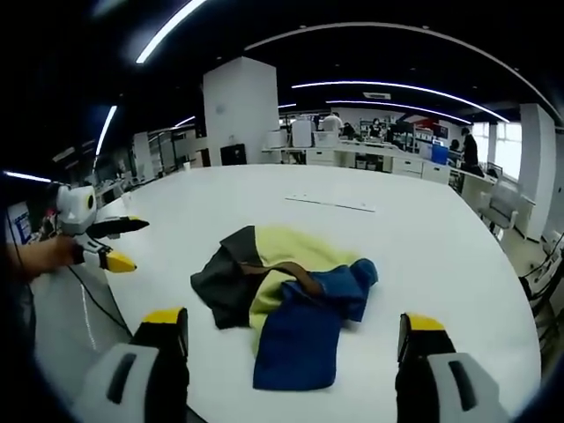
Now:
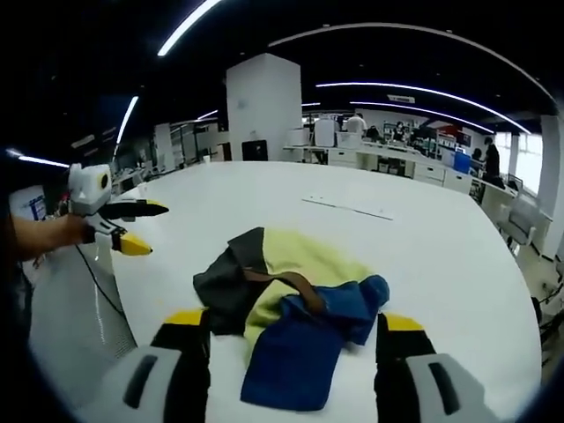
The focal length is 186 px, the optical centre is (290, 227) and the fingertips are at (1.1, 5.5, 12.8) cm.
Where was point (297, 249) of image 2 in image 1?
[288, 242]
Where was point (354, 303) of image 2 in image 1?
[348, 284]
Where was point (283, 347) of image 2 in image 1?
[288, 331]
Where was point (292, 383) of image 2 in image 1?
[300, 364]
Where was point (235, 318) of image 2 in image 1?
[238, 311]
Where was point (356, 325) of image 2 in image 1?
[352, 303]
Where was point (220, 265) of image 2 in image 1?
[216, 264]
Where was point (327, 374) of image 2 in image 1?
[331, 352]
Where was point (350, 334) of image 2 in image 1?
[347, 312]
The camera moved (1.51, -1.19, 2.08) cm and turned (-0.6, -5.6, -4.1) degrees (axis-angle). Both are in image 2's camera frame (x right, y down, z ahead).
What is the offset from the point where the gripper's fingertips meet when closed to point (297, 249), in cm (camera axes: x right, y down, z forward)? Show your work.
Same point in image 1: (288, 242)
Lens distortion: small
Without the rotation = (288, 242) rotated by (0.6, 5.6, 4.1) degrees = (305, 241)
Disparity in x = 305 − 297 = 8 px, too small to triangulate
Depth by eye ≈ 29.9 cm
Right of the camera = (x − centre x) × depth ÷ focal length = (297 − 290) × 29.9 ÷ 186 = 1.1 cm
Down from the camera = (y − centre y) × depth ÷ focal length = (249 − 227) × 29.9 ÷ 186 = 3.5 cm
Offset = (right, down, depth) − fingertips = (1.1, 3.5, 29.9) − (1.1, 5.5, 12.8) = (0.0, -2.0, 17.1) cm
Between the fingers? no
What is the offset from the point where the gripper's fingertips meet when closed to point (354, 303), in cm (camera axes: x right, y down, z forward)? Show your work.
Same point in image 1: (348, 284)
Lens distortion: too large to triangulate
Depth by eye ≈ 19.2 cm
Right of the camera ≈ 7.4 cm
Down from the camera ≈ 8.8 cm
Offset = (right, down, depth) − fingertips = (7.4, 8.8, 19.2) − (1.1, 5.5, 12.8) = (6.3, 3.3, 6.4) cm
Between the fingers? no
